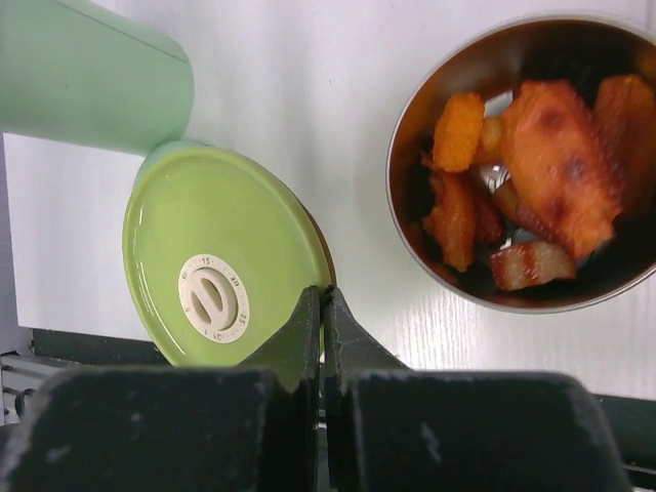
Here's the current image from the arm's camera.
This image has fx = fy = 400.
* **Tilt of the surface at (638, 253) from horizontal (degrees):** 82
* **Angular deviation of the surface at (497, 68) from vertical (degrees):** 20
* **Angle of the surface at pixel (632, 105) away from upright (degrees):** 84
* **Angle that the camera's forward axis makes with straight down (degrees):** 29
